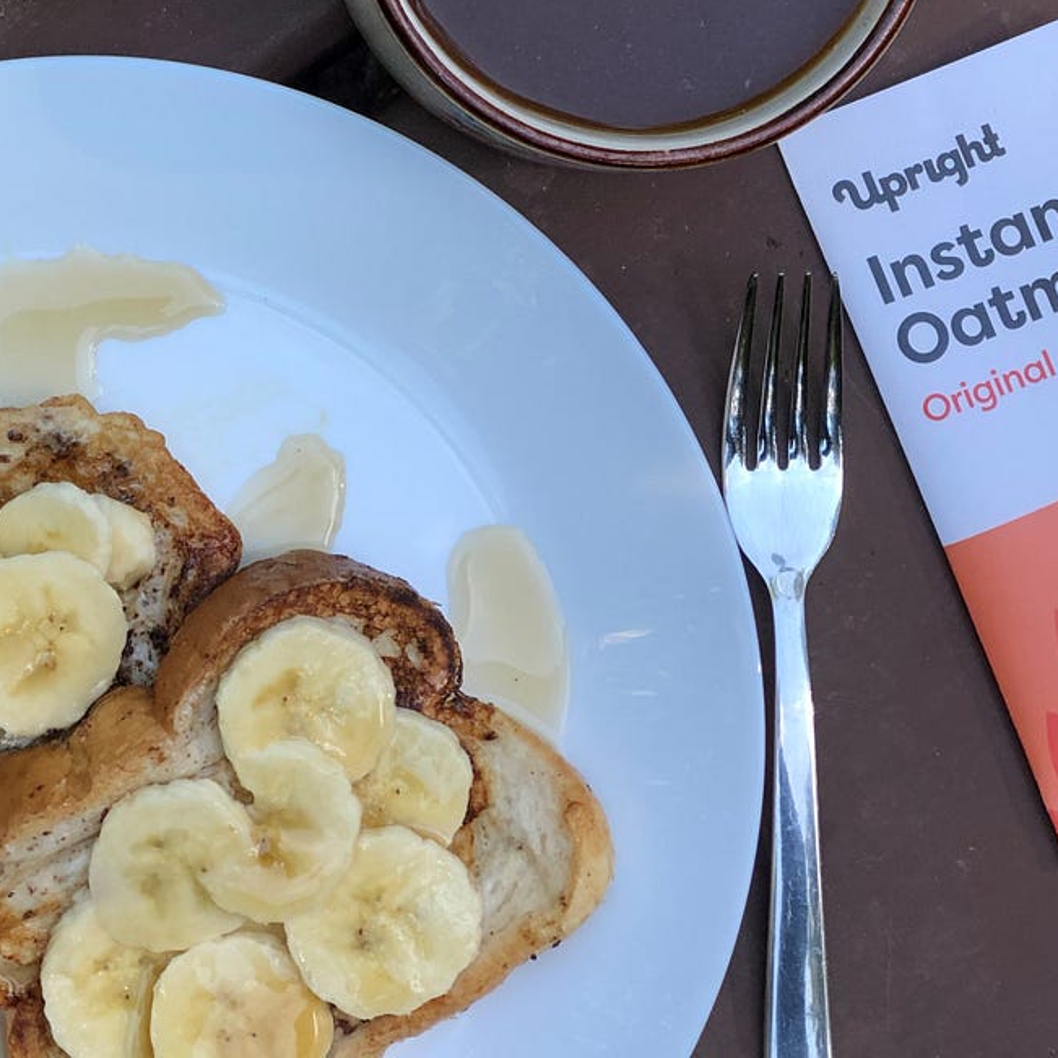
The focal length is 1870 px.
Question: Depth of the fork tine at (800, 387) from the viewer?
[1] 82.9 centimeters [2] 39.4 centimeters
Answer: 2

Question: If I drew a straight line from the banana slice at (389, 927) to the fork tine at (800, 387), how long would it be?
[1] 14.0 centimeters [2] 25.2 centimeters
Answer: 1

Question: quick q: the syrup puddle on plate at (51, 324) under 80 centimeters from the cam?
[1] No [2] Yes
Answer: 2

